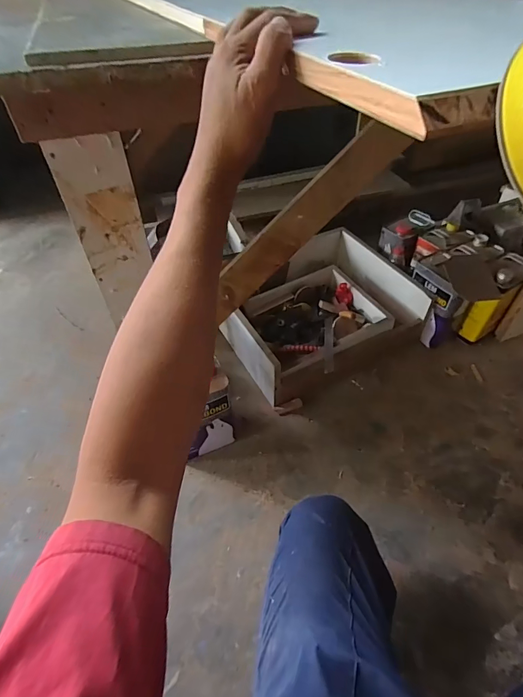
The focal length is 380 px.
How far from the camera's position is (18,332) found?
1261mm

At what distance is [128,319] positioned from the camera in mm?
280

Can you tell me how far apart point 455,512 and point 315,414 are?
1.281ft

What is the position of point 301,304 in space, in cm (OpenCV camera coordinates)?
(12.9, -14.1, 121.9)

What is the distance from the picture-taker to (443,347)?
1.182 meters

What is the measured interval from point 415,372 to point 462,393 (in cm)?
13.5

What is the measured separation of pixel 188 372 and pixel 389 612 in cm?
55.1

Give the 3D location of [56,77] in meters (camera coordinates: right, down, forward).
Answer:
(-0.196, -0.259, 0.362)

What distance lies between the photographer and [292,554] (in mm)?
587

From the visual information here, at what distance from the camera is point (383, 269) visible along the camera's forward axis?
1.176 meters

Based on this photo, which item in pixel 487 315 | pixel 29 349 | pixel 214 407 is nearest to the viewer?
pixel 214 407

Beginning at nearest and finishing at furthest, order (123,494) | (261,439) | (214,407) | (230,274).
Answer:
(123,494), (230,274), (214,407), (261,439)

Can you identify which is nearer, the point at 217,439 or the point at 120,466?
the point at 120,466

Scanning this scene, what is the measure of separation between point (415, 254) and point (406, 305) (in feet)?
0.601

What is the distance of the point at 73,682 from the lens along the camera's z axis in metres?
0.170

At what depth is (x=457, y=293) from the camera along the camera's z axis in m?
1.050

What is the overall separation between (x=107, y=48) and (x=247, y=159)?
0.218 m

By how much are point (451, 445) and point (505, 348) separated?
1.363 ft

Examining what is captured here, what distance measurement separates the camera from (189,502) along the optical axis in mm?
875

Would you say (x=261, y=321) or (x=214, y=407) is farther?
(x=261, y=321)

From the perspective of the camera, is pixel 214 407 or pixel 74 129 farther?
pixel 214 407

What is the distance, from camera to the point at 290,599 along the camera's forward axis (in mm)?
532

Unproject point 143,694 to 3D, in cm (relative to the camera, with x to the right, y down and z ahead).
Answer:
(-6.0, 17.5, 19.2)
